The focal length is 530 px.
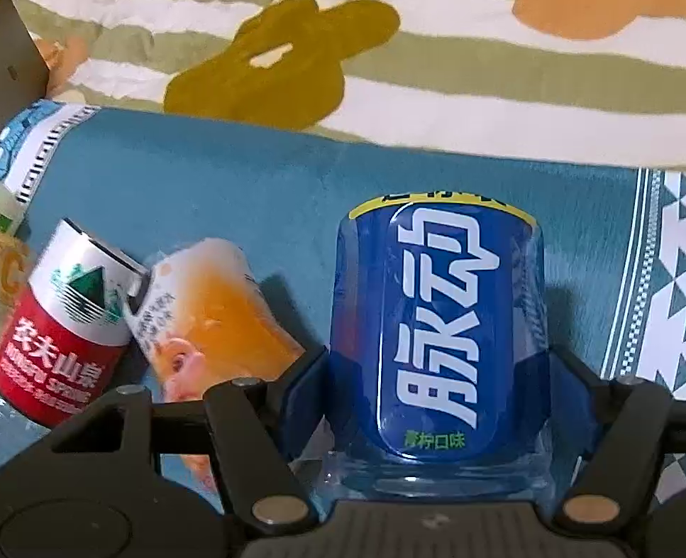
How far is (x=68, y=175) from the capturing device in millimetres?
339

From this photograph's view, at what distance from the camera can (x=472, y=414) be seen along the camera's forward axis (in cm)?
10.9

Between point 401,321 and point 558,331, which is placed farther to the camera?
point 558,331

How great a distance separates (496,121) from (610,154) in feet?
0.346

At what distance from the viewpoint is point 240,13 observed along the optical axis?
65.1 centimetres

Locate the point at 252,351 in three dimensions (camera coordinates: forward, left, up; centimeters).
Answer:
(17.4, 3.0, -2.4)

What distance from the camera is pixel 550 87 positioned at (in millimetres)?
419

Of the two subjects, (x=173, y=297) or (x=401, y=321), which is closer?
(x=401, y=321)

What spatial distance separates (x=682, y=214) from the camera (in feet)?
0.585

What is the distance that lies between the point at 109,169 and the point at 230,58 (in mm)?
354

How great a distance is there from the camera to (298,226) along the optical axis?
24.3cm

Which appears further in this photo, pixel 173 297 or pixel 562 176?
pixel 562 176

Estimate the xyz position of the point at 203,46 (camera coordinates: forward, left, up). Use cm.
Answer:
(65.3, 19.9, 30.7)

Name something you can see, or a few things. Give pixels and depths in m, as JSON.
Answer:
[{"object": "teal cloth", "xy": [256, 192], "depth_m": 0.262}, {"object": "orange cartoon-print cup", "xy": [213, 320], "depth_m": 0.178}, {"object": "red-and-white Nongfu Spring cup", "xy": [64, 341], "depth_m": 0.212}, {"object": "blue-labelled cup", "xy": [435, 334], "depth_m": 0.114}]

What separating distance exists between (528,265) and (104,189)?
0.922 ft

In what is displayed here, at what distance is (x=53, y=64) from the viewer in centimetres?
85.3

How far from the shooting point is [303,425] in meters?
0.113

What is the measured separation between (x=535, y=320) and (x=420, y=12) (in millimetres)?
491
